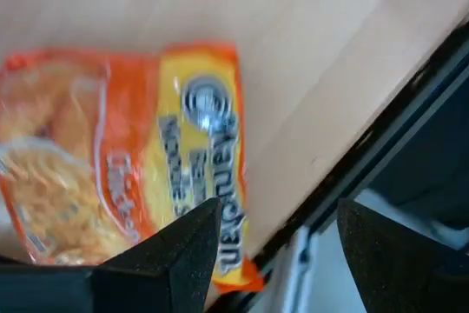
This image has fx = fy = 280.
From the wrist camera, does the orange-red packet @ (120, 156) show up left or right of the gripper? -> left
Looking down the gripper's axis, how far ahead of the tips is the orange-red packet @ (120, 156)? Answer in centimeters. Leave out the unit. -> 0.6
